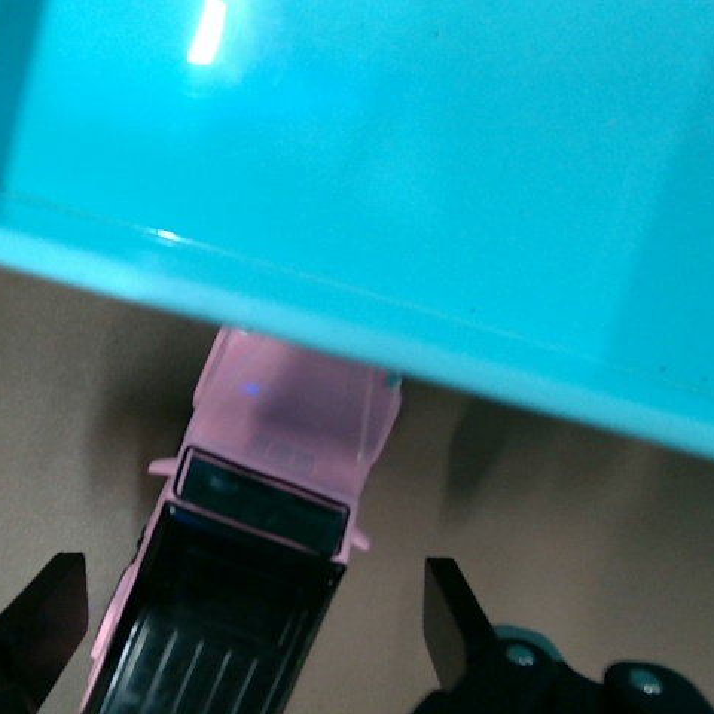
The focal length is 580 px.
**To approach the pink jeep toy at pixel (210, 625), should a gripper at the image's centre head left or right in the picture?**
left

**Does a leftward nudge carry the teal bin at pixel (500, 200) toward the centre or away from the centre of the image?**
toward the centre

